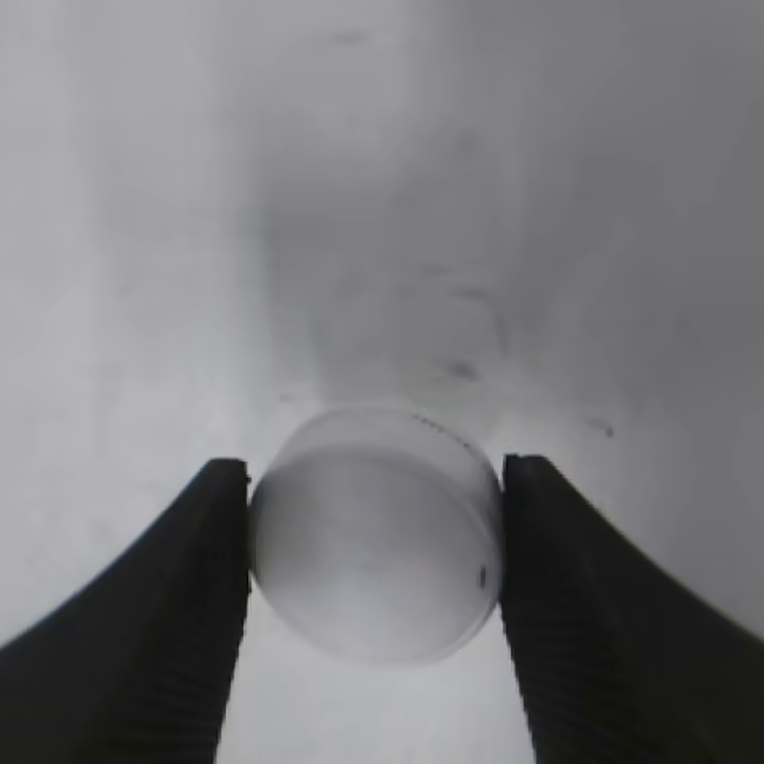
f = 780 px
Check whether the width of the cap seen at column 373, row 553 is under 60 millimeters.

Yes.

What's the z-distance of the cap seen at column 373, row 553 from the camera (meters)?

Its depth is about 0.108 meters.

